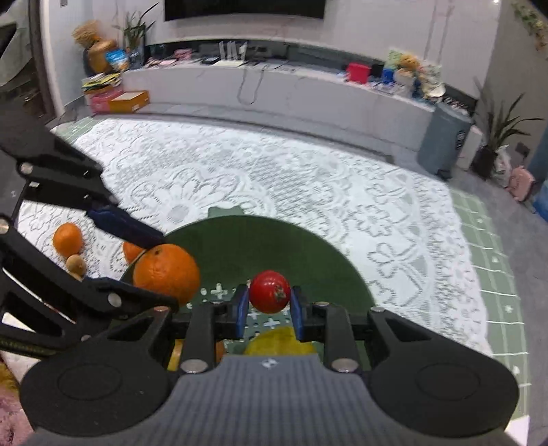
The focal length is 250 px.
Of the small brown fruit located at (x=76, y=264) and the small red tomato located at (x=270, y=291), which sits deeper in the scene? The small brown fruit.
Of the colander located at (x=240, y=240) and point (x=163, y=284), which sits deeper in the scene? The colander located at (x=240, y=240).
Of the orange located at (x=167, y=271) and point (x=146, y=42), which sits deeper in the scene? Point (x=146, y=42).
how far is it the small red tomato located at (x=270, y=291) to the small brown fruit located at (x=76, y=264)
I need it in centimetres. 25.5 cm.
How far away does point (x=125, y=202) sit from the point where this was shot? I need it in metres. 0.347 m.
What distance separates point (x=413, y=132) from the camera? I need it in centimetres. 136.4 cm.
